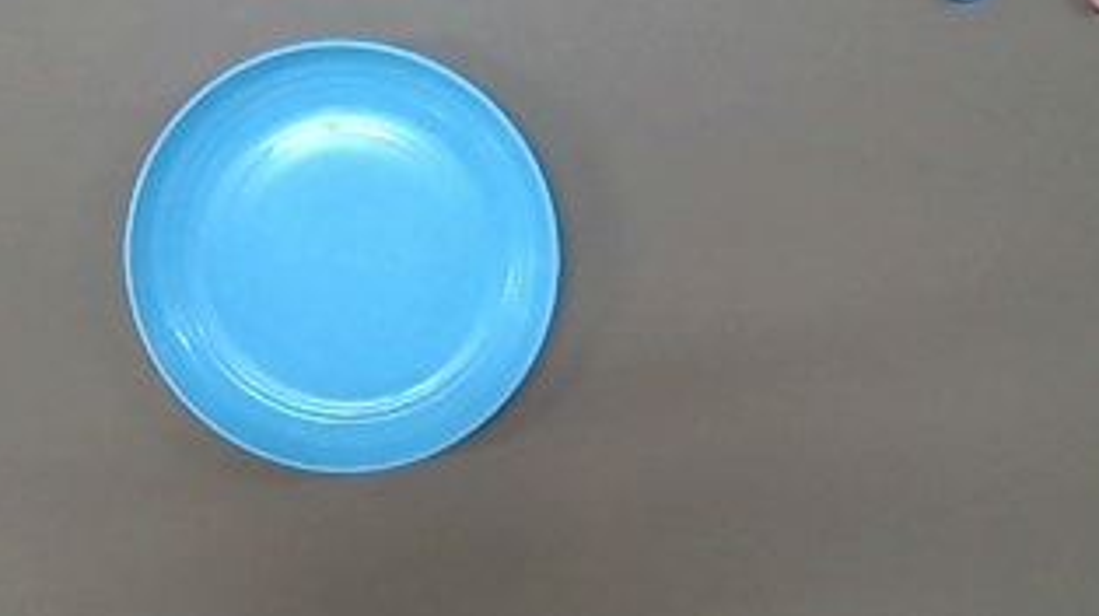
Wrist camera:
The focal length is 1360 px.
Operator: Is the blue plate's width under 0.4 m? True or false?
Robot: true
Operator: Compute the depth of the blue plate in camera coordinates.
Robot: 0.630 m from the camera.
